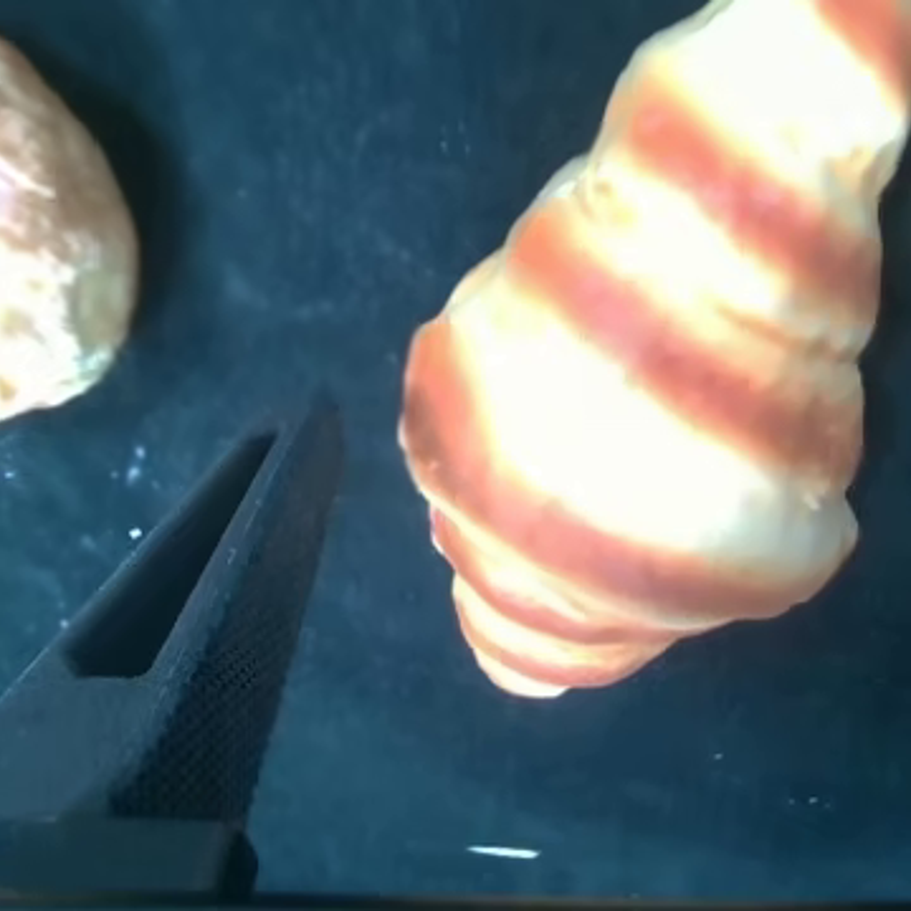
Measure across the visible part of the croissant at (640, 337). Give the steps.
True size ≈ 6.8 cm
Edges: (443, 311), (859, 367)
Apparent size = √((859 − 443)² + (367 − 311)²) = 420 px
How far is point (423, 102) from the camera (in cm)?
14.1
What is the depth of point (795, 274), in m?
0.115
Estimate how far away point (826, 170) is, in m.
0.114
